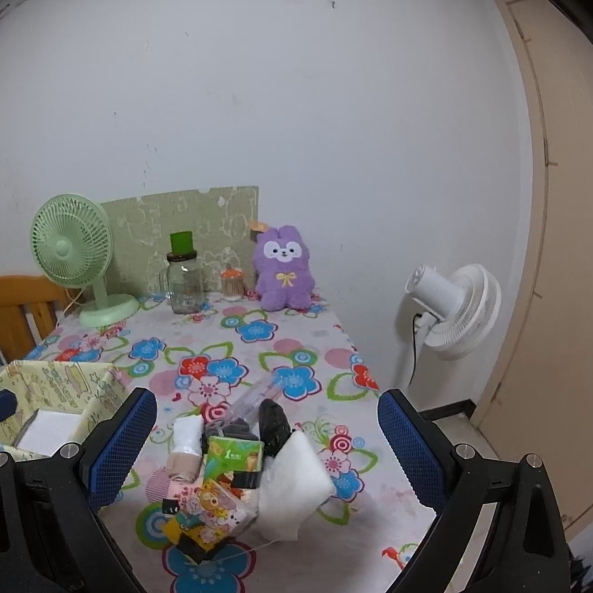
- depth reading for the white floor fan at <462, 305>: 615 millimetres
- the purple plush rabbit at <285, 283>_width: 122 millimetres
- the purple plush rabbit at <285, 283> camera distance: 635 millimetres
